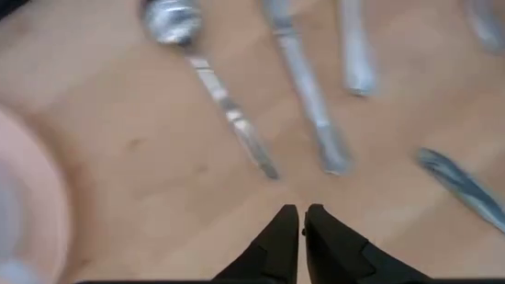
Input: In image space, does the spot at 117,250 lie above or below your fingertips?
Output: In the picture, the spot at 117,250 is below the fingertips.
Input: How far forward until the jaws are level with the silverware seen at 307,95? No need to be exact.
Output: 0.14 metres along the approach axis.
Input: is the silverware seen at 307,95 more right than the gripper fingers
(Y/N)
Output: Y.
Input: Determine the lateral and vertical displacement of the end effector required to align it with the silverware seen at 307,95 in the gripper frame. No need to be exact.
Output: It's 0.01 metres right and 0.03 metres up in the gripper's frame.
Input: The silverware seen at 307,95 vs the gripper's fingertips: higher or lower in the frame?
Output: In the frame, the silverware seen at 307,95 appears higher than the gripper's fingertips.
